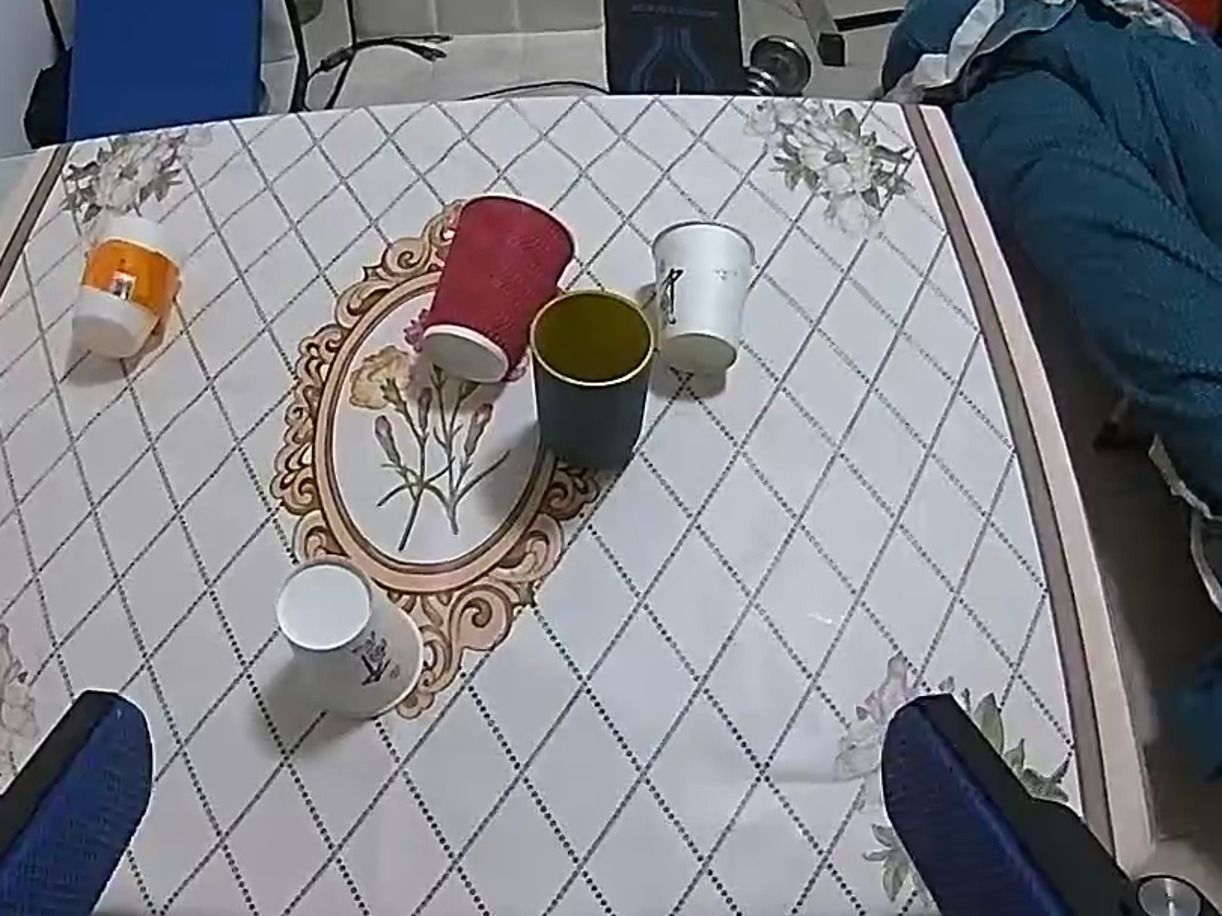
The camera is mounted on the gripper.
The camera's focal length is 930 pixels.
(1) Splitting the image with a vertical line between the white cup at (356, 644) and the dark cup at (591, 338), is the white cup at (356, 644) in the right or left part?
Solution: Left.
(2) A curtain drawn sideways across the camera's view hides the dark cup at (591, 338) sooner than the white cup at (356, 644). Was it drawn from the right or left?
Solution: Right.
